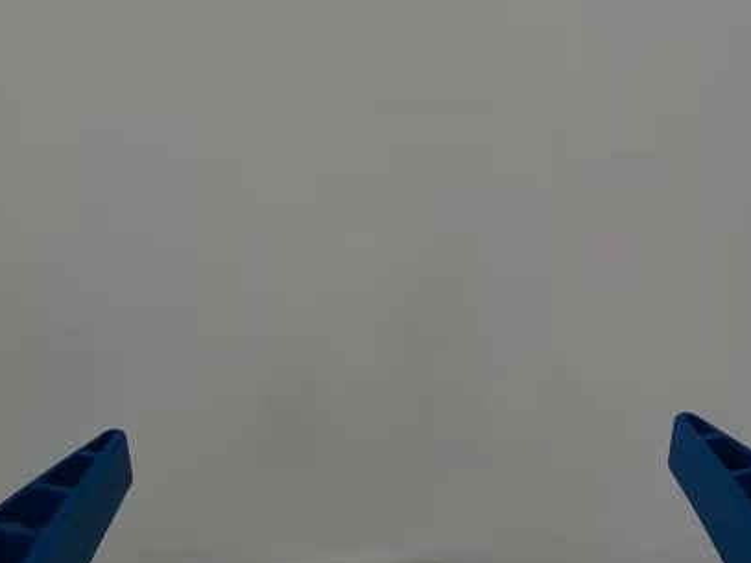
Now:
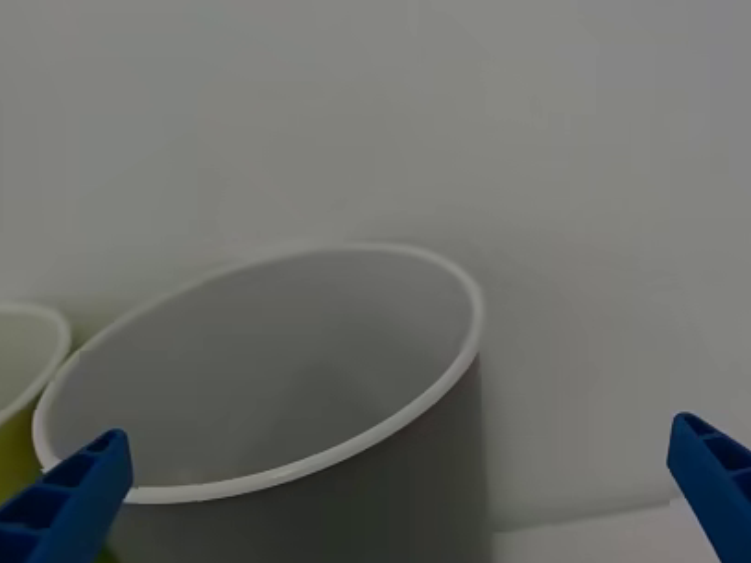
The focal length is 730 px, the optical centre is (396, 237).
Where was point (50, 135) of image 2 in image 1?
[79, 408]
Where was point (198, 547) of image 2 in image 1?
out of view
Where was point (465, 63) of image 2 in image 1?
[604, 391]
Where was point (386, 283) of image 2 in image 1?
out of view
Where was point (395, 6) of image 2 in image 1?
[529, 318]
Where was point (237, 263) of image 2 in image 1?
out of view
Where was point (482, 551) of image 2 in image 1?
out of view
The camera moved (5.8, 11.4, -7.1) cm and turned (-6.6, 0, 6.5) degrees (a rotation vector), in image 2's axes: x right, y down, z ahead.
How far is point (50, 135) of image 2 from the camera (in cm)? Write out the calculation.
Match in image 1: (79, 408)
Lens distortion: small
With the camera's turn undone = (79, 408) rotated by (6.6, 0, -6.5) degrees = (102, 355)
Shift in y = 355 - 135 = 220 px
Pixels from centre = 355 - 237 = 118 px
Depth = (focal length * move down - pixels from centre * move ahead) / shift = (730 * 11.4 - 118 * (-7.1)) / 220 = (8322 - (-837.8)) / 220 = 9159.8 / 220 = 41.6 cm
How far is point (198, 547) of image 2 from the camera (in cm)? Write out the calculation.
Match in image 1: out of view, so can't triangulate
Estimated depth ~ 26.1 cm
